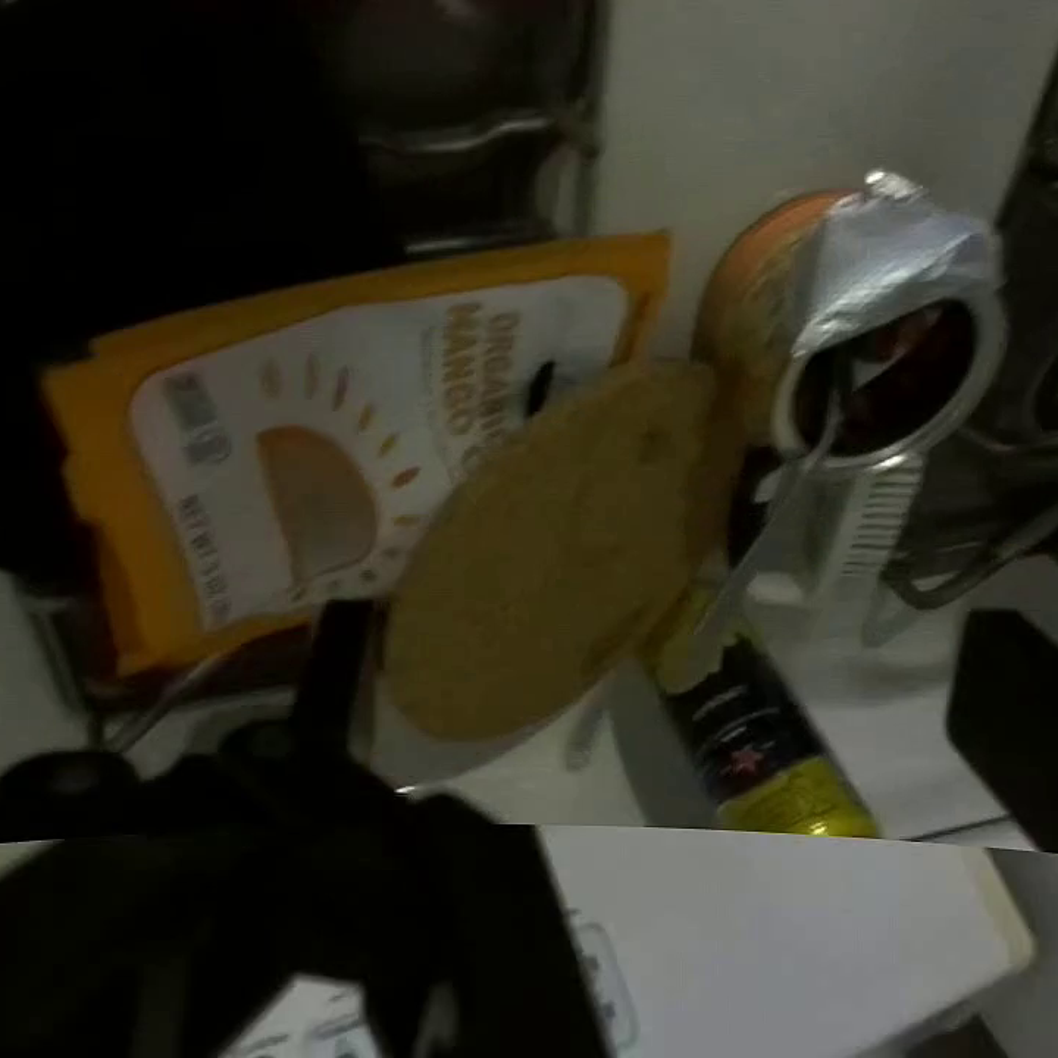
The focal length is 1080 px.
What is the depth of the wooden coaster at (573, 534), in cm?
40.7
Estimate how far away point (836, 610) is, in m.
0.552
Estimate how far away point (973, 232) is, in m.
0.344
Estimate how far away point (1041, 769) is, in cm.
13.6
